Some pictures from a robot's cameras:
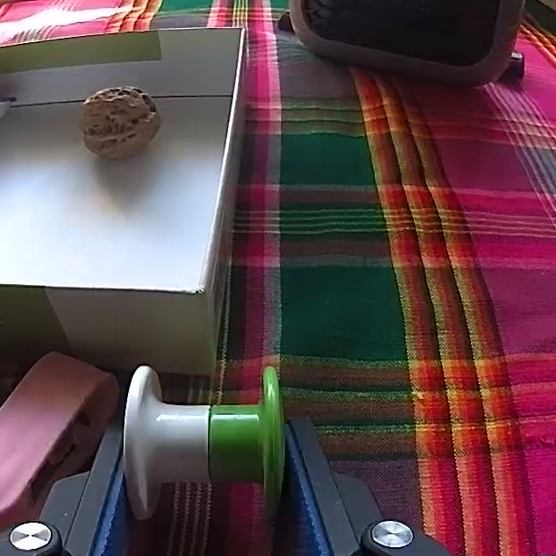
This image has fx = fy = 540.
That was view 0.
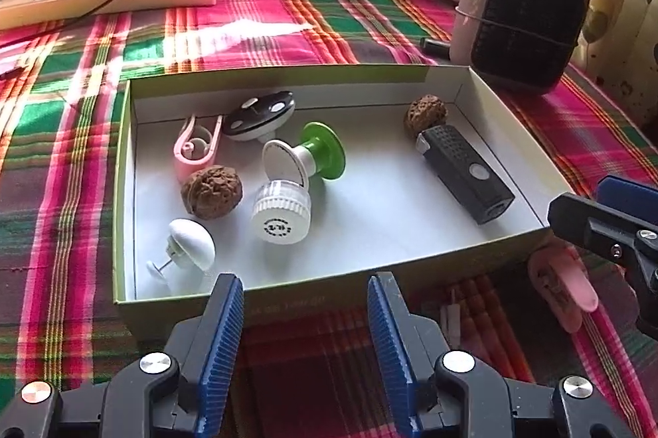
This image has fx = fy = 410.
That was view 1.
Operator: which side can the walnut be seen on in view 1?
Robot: left
